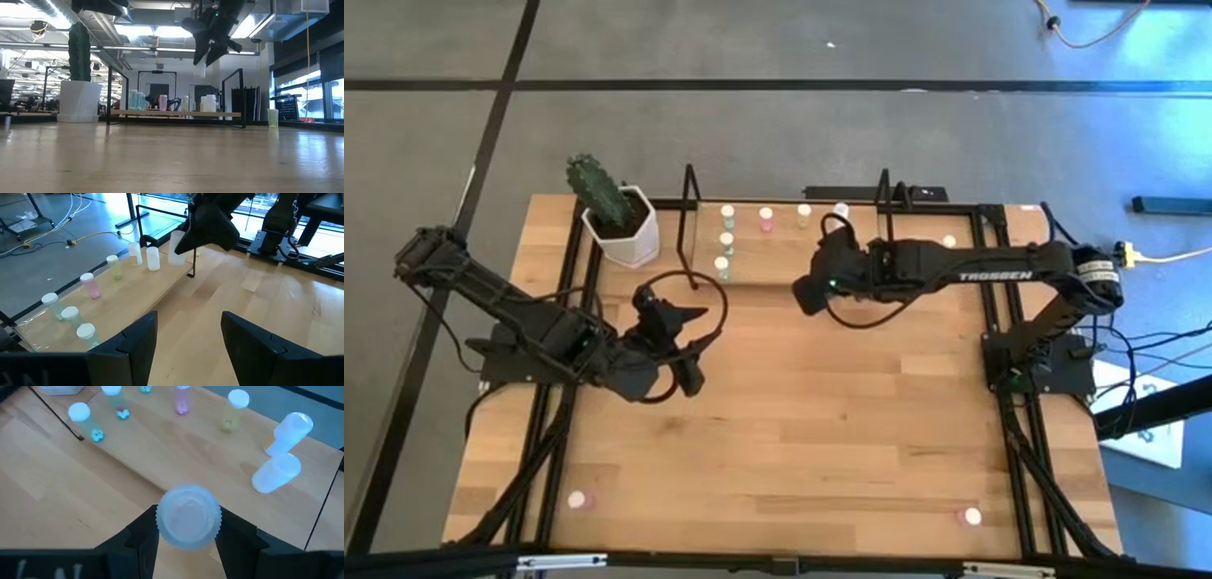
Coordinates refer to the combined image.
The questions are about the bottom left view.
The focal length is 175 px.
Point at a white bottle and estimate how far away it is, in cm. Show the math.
Pixel: (188, 517)
Edges: (156, 516), (220, 516)
Apparent size = 220 − 156 = 64 px
Real size ≈ 3.2 cm
Distance from the camera = focal length × real size / apparent size = 175 × 3.2 / 64 = 8.8 cm
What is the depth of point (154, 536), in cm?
8.0
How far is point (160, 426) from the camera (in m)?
0.287
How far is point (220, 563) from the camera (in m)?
0.253
